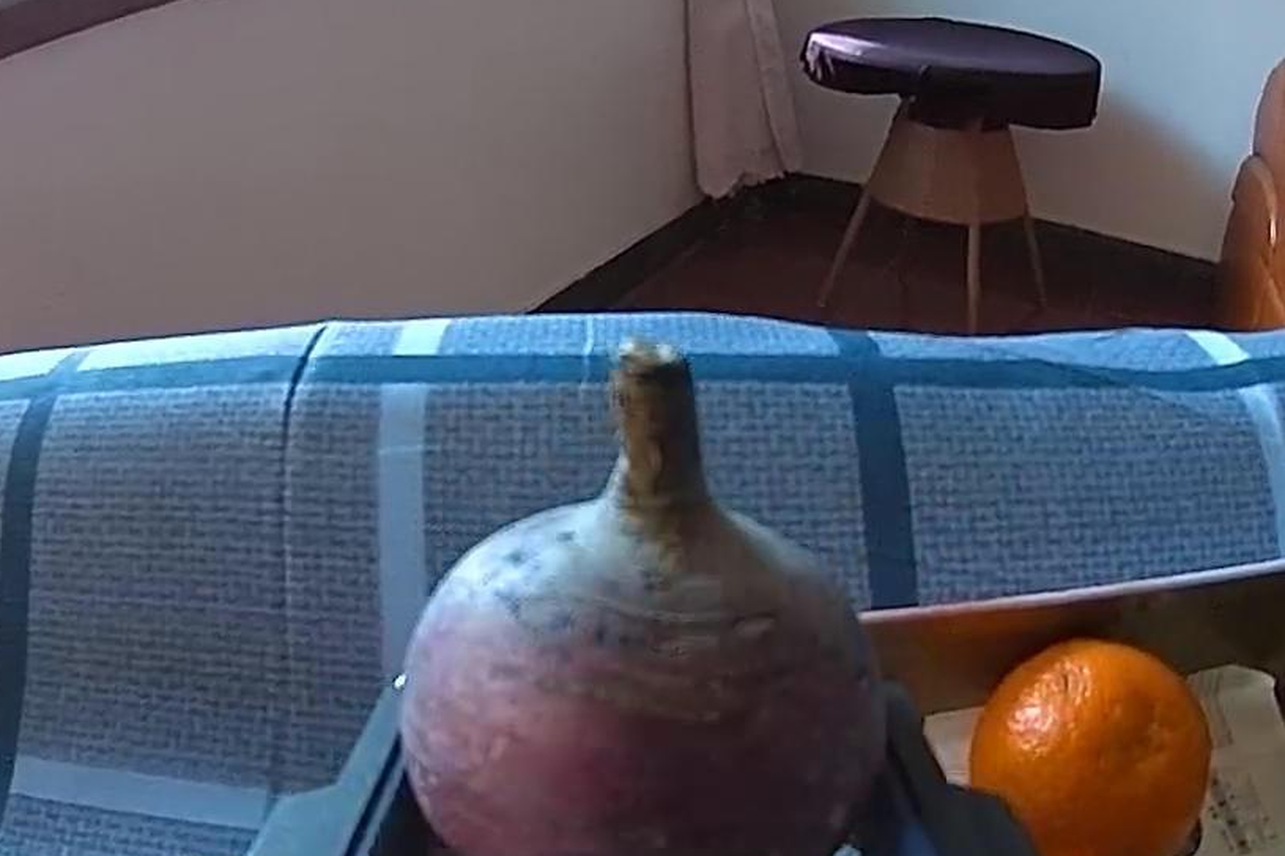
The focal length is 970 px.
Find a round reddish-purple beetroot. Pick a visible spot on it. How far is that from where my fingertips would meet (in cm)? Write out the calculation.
Where the fingertips would meet: pixel (639, 715), depth ~ 13.1 cm
Round reddish-purple beetroot: pixel (638, 726), depth ~ 8.3 cm
Forward = object depth - fingertip depth = 8.3 - 13.1 = -4.8 cm
Right of the fingertips ~ 0.0 cm
Down from the fingertips ~ -1.2 cm
Straight-line distance = sqrt(forward**2 + right**2 + down**2) = sqrt((-4.8)**2 + 0.0**2 + (-1.2)**2) = 4.9 cm
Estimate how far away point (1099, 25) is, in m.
1.92
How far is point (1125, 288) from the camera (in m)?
2.01
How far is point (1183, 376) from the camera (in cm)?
21.6
